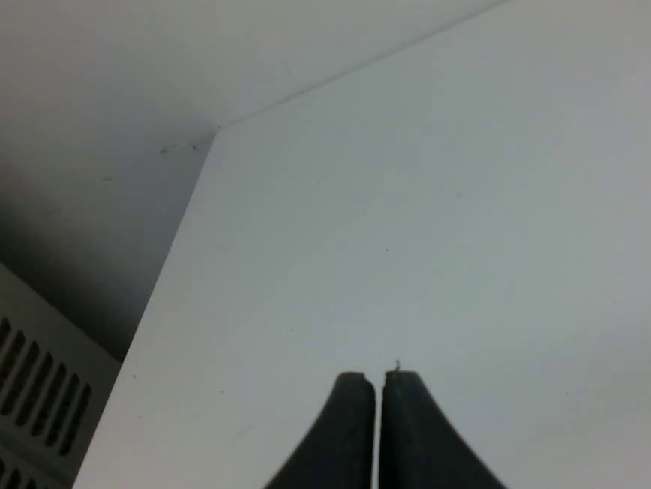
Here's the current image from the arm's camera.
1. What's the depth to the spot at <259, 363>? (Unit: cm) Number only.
35.4
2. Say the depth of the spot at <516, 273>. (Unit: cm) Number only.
31.7
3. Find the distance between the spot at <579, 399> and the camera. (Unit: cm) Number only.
25.5
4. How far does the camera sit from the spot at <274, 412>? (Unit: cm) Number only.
32.5
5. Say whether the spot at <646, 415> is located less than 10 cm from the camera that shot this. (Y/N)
N.
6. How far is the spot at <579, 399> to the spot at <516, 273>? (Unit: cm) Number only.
7.7
